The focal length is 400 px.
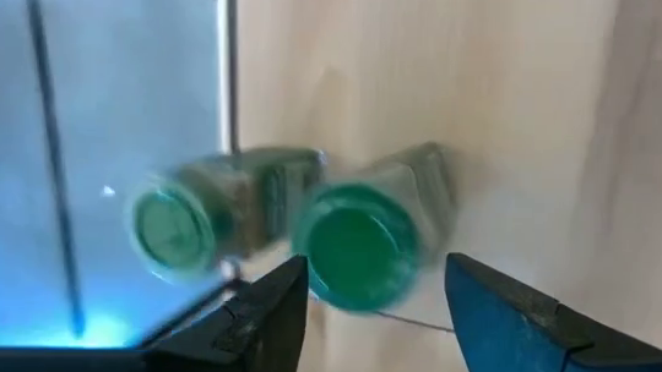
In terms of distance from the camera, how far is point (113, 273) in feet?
5.228

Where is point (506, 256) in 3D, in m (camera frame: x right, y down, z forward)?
(0.094, 0.038, 0.207)

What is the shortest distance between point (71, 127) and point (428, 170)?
5.473 ft

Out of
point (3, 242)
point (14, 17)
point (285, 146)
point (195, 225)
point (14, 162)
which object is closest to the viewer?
point (195, 225)

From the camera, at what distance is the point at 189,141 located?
1.302 metres

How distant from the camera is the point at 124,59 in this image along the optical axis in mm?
1334

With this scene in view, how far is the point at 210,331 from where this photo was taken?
6.3 centimetres

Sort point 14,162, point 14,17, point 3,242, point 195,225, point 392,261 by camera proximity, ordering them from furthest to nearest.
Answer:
point 3,242, point 14,162, point 14,17, point 195,225, point 392,261

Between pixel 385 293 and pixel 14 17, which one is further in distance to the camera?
pixel 14 17

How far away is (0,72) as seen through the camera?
1583 millimetres

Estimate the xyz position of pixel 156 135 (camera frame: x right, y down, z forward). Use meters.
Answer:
(-0.586, -0.170, 1.351)

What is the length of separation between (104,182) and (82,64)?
16.65 inches

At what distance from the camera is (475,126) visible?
0.658 feet

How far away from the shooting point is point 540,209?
19.7 cm

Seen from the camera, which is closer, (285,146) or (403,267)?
(403,267)

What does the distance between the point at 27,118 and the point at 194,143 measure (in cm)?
80.9

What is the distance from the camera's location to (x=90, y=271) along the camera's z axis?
164.3cm

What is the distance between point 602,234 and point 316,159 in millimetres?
173

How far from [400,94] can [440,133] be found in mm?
30

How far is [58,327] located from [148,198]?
2150 millimetres

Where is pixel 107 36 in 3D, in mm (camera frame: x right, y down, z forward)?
(-739, -496, 1340)

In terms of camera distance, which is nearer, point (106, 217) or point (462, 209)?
point (462, 209)

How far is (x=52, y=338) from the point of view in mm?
1807
